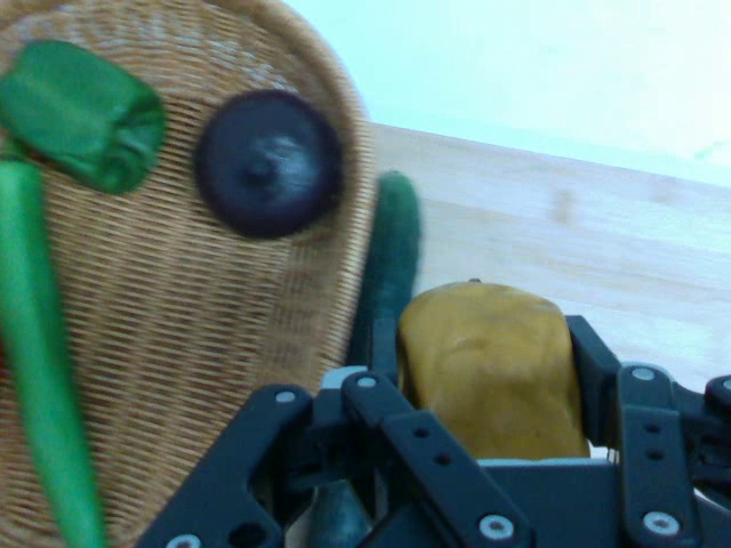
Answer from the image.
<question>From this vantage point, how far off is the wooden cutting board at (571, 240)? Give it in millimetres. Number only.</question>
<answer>432</answer>
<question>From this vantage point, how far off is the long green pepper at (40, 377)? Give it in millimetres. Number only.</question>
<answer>370</answer>
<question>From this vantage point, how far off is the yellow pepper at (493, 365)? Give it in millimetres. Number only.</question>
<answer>163</answer>
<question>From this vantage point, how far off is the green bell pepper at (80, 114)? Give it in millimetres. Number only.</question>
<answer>367</answer>
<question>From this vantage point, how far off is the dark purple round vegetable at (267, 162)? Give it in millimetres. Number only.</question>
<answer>356</answer>
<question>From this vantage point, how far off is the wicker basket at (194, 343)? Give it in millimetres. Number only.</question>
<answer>400</answer>
